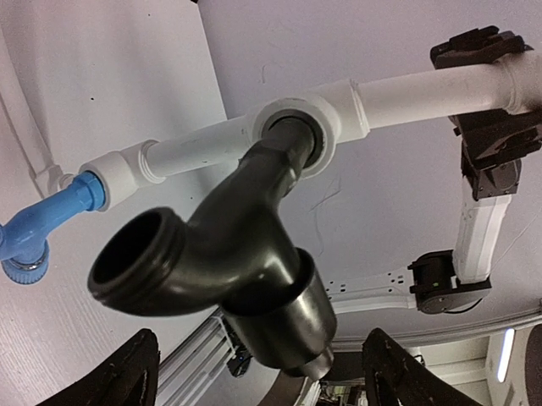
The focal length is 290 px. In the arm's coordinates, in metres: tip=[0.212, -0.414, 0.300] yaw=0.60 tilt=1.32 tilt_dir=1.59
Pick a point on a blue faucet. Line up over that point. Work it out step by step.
Blue faucet: at (23, 237)
Going straight down, the gripper lands at: (10, 305)
Error right in the image ≈ -0.048 m, after correcting for the viewing angle (in raw pixels, the point is right of the landing spot)
Error up in the image ≈ 0.039 m
Image right, in the arm's axes = (cos(yaw), sin(yaw)) = (cos(0.60), sin(0.60)) = (0.825, 0.565)
Image up, in the arm's axes = (-sin(yaw), cos(yaw)) = (-0.565, 0.825)
Move = error right * image right + error up * image up = -0.048 * (0.825, 0.565) + 0.039 * (-0.565, 0.825) = (-0.062, 0.005) m
New position = tip + move = (0.212, -0.414) + (-0.062, 0.005) = (0.150, -0.409) m
Distance to move = sqrt((-0.062)^2 + 0.005^2) = 0.062 m
Already lined up (within 0.02 m)? 0.062 >= 0.02, so no
